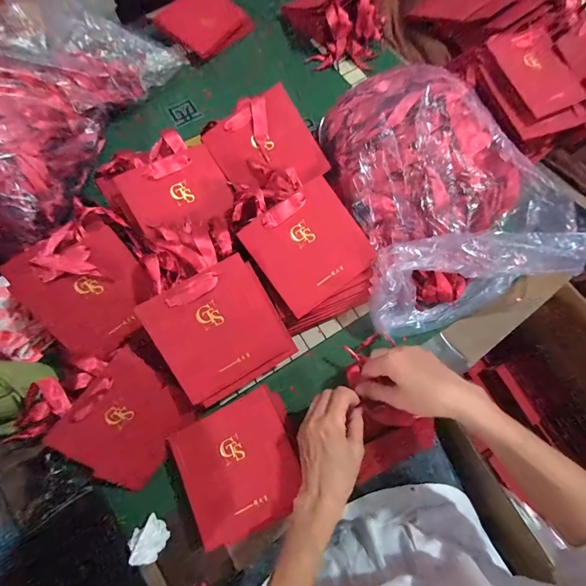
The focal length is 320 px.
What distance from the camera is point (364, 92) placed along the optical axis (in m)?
0.490

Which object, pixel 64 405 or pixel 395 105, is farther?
pixel 395 105

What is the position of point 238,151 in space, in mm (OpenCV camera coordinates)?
(-78, -204, 466)

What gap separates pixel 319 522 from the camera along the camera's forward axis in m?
0.326

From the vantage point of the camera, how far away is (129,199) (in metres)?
0.425

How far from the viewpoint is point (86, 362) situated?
40.3cm

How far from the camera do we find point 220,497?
0.392 meters

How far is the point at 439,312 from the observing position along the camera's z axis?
1.604 feet

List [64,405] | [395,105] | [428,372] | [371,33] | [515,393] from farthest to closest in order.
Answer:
1. [515,393]
2. [371,33]
3. [395,105]
4. [64,405]
5. [428,372]

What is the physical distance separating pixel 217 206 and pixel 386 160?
9.68 inches

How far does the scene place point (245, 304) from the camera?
0.407 m

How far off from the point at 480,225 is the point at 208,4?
694 mm

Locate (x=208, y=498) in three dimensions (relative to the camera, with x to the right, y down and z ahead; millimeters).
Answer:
(-103, 249, 391)

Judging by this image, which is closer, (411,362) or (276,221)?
(411,362)

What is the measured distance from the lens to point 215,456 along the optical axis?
40.7cm

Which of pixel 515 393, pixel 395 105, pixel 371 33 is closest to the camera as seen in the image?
pixel 395 105

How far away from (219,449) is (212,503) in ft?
0.193

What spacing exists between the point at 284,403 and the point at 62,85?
634 mm

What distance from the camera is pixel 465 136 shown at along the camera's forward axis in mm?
439

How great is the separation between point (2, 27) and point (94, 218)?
387mm

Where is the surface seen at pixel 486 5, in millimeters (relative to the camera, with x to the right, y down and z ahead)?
(399, -594, 667)

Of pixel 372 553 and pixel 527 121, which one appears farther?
pixel 527 121

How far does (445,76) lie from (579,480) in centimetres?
51.2
